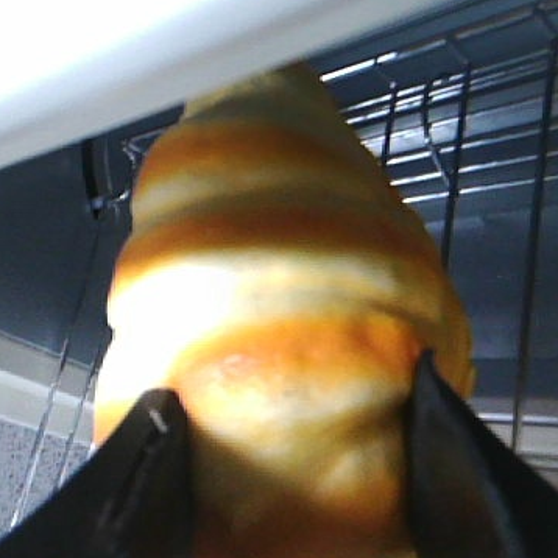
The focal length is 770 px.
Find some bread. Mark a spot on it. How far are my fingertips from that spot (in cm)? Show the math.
Where the fingertips would meet: pixel (300, 443), depth ~ 11.7 cm
Bread: pixel (282, 293), depth ~ 10.3 cm
Forward = object depth - fingertip depth = 10.3 - 11.7 = -1.4 cm
Right of the fingertips ~ -0.3 cm
Down from the fingertips ~ -2.4 cm
Straight-line distance = sqrt(forward**2 + right**2 + down**2) = sqrt((-1.4)**2 + (-0.3)**2 + (-2.4)**2) = 2.8 cm
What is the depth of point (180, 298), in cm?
10.5
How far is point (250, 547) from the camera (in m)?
0.097
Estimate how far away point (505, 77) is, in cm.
24.9
